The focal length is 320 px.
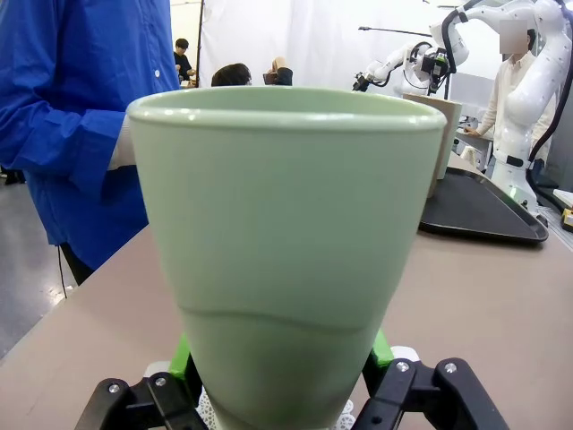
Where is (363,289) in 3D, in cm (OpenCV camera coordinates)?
(1.7, 1.6, 6.9)

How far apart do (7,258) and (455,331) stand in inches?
90.26

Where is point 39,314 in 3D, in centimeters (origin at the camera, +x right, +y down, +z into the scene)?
(-115.6, 45.9, 118.1)

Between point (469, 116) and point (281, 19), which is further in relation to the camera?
point (281, 19)

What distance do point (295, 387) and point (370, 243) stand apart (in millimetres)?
51

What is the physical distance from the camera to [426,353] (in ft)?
0.669

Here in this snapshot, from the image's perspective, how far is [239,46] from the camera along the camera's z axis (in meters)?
2.589

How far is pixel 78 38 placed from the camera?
13.63 inches

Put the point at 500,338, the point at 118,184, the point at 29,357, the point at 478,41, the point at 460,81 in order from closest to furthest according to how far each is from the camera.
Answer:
the point at 29,357, the point at 500,338, the point at 118,184, the point at 460,81, the point at 478,41

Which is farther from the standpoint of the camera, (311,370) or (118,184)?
(118,184)

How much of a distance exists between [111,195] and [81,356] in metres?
0.328

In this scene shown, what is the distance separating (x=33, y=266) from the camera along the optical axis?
4.897ft

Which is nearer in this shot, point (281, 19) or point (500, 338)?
point (500, 338)

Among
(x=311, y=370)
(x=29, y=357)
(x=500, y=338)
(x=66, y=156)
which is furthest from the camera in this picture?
(x=66, y=156)

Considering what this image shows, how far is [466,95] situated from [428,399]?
8.778 feet

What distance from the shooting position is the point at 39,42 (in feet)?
0.990

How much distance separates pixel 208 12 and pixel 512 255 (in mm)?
2877

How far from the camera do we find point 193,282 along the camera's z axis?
69 millimetres

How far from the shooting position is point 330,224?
0.057m

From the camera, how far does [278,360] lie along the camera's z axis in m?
0.078

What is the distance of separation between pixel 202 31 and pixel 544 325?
2940 millimetres

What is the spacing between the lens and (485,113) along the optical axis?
6.744 feet

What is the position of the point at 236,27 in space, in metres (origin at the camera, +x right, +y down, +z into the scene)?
(-0.414, -1.680, 2.507)
